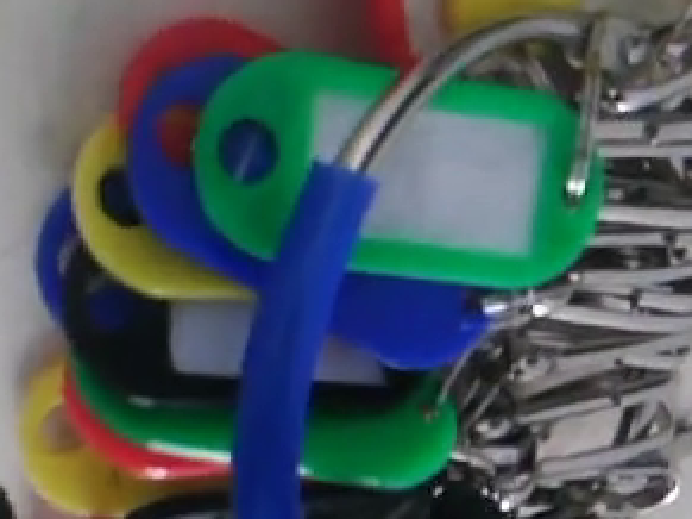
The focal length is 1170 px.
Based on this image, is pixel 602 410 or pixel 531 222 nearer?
pixel 531 222

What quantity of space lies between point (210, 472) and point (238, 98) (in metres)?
0.045

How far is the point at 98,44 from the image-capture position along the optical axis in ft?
0.407

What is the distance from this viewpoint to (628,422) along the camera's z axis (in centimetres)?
17.3

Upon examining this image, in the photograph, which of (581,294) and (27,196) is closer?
(27,196)

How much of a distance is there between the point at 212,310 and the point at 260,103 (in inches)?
0.91

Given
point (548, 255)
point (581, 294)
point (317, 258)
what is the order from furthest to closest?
point (581, 294) → point (548, 255) → point (317, 258)

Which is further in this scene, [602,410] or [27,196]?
[602,410]

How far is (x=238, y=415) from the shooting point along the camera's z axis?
0.116 meters

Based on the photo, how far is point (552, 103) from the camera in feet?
0.436

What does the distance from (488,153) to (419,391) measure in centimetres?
3.0

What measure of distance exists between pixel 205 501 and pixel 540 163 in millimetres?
55

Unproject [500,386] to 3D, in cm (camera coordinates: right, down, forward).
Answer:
(2.0, 1.6, 15.3)

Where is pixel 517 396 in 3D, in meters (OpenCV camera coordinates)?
(0.022, 0.018, 0.156)

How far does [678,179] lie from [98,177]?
80mm

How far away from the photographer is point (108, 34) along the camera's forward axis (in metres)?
0.124

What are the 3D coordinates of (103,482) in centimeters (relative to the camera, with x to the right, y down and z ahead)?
(-2.9, 2.7, 14.0)

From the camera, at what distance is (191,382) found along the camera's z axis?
0.416 feet

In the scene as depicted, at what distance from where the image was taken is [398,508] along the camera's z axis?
0.156 meters

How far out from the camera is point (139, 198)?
0.392 feet

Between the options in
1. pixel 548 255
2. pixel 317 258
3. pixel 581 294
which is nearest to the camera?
pixel 317 258

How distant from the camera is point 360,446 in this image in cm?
13.4
